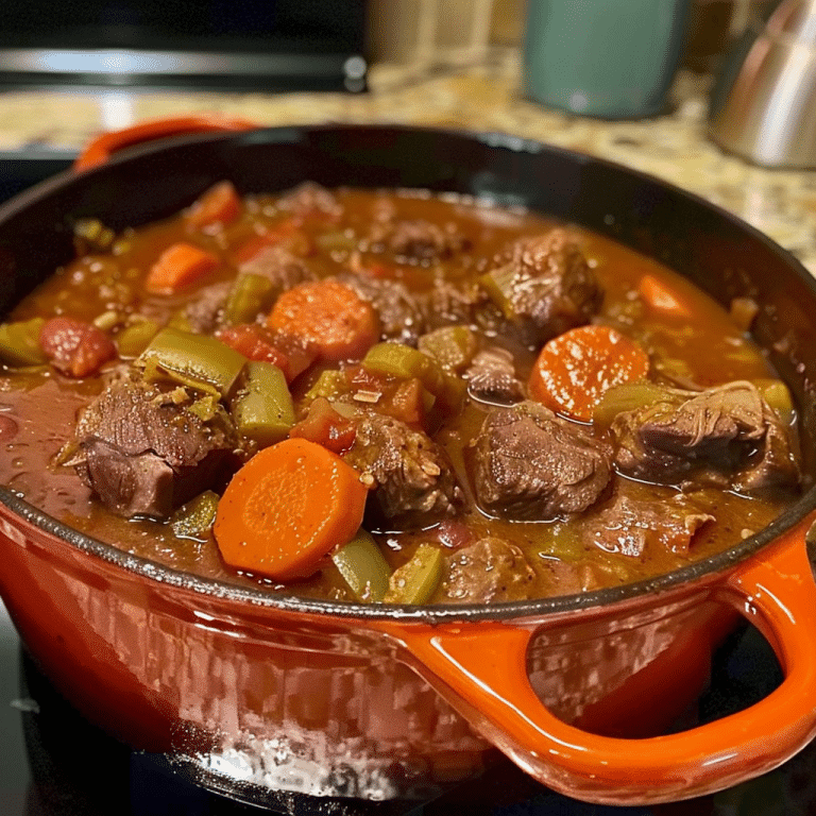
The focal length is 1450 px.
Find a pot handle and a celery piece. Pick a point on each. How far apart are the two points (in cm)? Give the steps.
Pot handle: pixel (156, 133), depth: about 56.8 cm
Celery piece: pixel (191, 361), depth: about 42.2 cm
Offset in the image plane: about 10.1 cm
Depth offset = 56.8 - 42.2 = 14.6 cm
Total distance = sqrt(offset in the image plane^2 + depth offset^2) = sqrt(10.1^2 + 14.6^2) = 17.8 cm
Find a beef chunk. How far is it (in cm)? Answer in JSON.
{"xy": [708, 441], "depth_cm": 41.4}
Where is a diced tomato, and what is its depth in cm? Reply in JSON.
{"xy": [268, 347], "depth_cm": 45.0}
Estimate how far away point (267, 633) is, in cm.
33.0
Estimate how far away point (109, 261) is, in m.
0.530
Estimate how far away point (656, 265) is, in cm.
54.6
